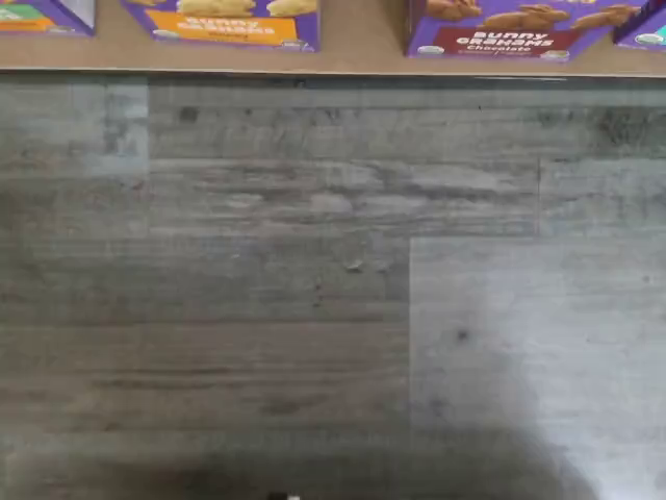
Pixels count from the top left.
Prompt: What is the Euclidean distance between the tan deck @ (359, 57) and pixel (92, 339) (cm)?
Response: 35.9

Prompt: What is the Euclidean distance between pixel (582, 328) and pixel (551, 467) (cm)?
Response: 13.8

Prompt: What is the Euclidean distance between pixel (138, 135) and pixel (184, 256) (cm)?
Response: 12.1

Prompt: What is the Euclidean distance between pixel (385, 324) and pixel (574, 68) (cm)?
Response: 28.2

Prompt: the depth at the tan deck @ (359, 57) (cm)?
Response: 53.1

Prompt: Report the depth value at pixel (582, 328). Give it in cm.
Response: 61.3

